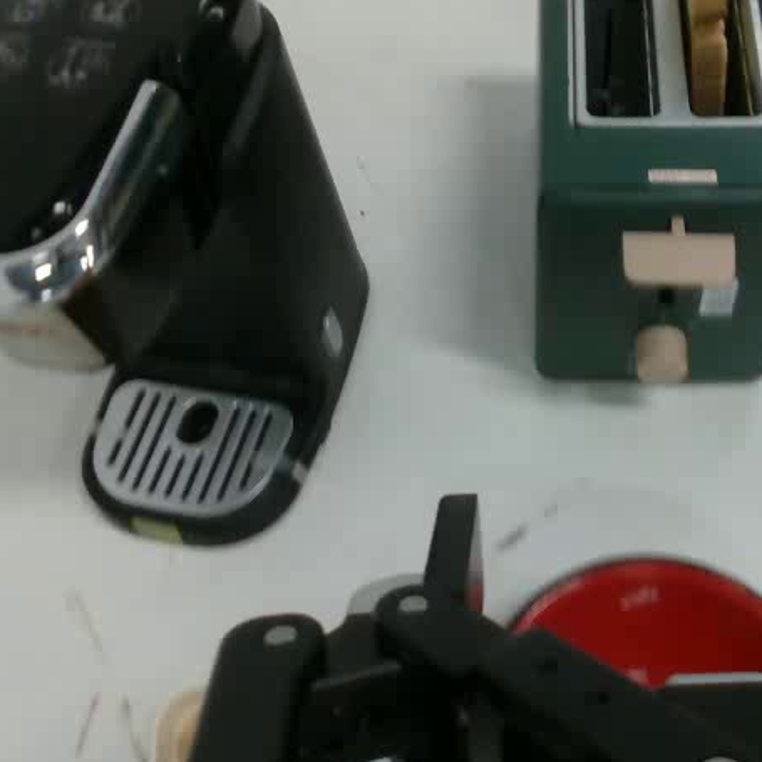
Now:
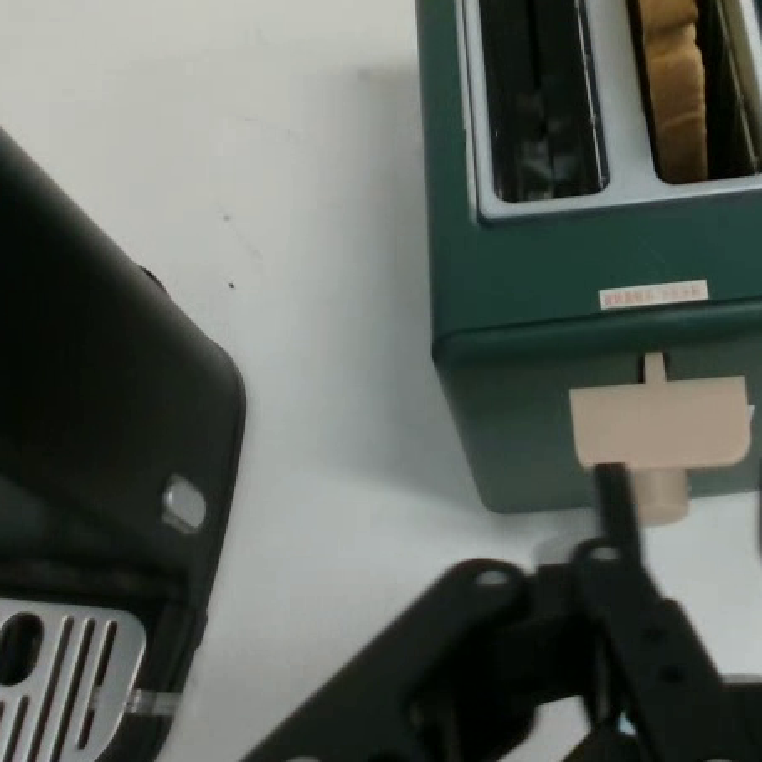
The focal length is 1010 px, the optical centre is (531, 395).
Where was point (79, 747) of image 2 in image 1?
[239, 488]
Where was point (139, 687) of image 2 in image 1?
[287, 453]
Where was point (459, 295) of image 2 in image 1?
[559, 166]
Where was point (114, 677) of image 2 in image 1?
[268, 446]
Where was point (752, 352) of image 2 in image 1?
[740, 223]
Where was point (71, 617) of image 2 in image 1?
[238, 405]
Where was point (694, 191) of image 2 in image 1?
[712, 122]
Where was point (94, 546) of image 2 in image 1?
[272, 345]
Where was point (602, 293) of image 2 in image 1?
[650, 171]
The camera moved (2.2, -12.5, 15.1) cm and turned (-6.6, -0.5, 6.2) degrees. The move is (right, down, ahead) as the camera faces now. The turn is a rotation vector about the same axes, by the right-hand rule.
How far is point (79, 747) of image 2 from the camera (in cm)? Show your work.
In image 1: (239, 488)
Lens distortion: small
Corrected for the turn = (239, 488) rotated by (6.6, 0.5, -6.2) degrees = (256, 402)
Shift in y = 402 − 747 = -345 px
Pixels from centre = 402 − 395 = 7 px
Depth = (focal length × move down − pixels from centre × move ahead) / shift = (1010 × (-12.5) − 7 × 15.1) / (-345) = (-12625 − 105.7) / (-345) = -12730.7 / (-345) = 36.9 cm
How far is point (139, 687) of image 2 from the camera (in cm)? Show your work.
In image 1: (287, 453)
Lens distortion: small
Corrected for the turn = (287, 453) rotated by (6.6, 0.5, -6.2) degrees = (298, 362)
Shift in y = 362 − 687 = -325 px
Pixels from centre = 362 − 395 = -33 px
Depth = (focal length × move down − pixels from centre × move ahead) / shift = (1010 × (-12.5) − (-33) × 15.1) / (-325) = (-12625 − (-498.3)) / (-325) = -12126.7 / (-325) = 37.3 cm
